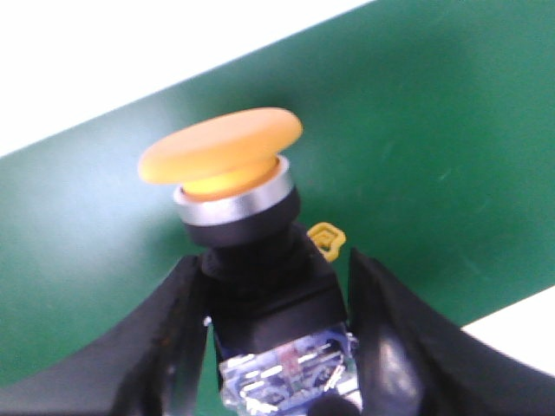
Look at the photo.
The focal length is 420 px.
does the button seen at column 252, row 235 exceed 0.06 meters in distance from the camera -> Yep.
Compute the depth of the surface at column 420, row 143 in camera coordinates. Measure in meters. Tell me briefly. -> Maybe 0.170 meters.
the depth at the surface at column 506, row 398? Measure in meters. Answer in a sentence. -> It's 0.061 meters away.
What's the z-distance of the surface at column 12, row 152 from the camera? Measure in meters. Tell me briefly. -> Roughly 0.159 meters from the viewpoint.
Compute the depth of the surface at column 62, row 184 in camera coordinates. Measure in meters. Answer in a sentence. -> The camera is 0.162 meters from the surface at column 62, row 184.
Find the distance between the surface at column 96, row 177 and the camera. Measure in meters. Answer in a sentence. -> It's 0.162 meters away.
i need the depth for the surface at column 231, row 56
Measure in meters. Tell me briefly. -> About 0.159 meters.
